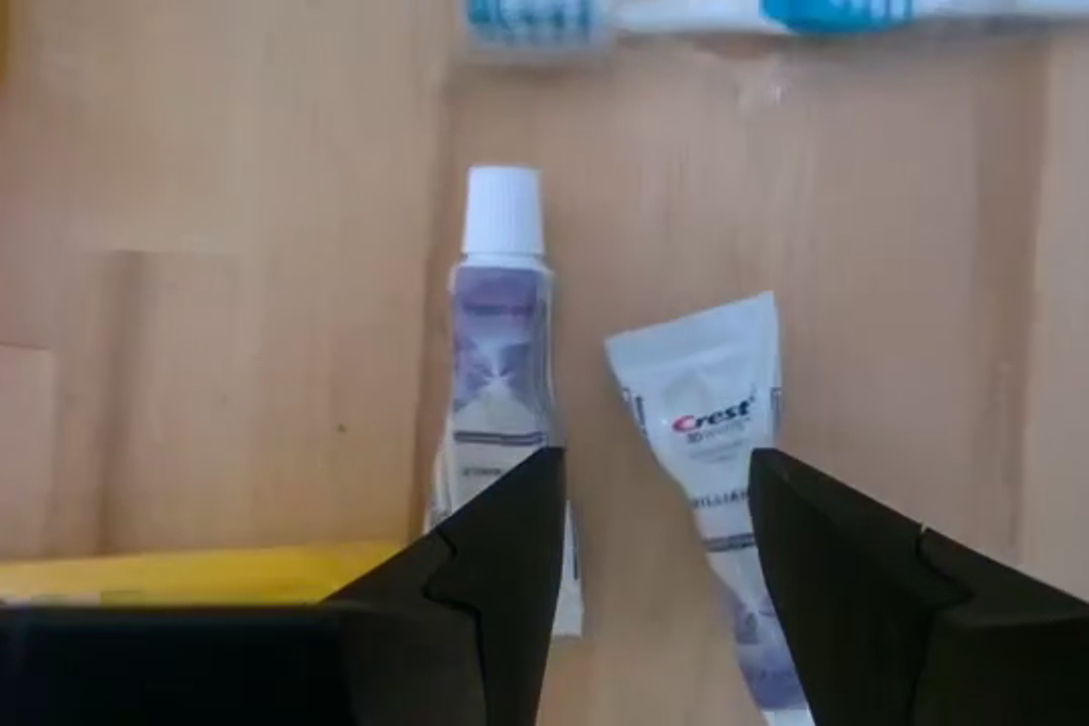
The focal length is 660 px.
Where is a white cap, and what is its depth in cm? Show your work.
Position in the image: (505, 208)
Edges: (503, 168), (503, 253)
Apparent span = 253 - 168 = 85 px
True span: about 1.8 cm
Depth = focal length * true span / apparent span = 660 * 1.8 / 85 = 14.0 cm
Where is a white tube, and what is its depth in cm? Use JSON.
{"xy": [698, 364], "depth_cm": 13.4}
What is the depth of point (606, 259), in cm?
15.3
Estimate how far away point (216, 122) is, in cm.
15.9
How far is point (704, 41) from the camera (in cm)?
15.2
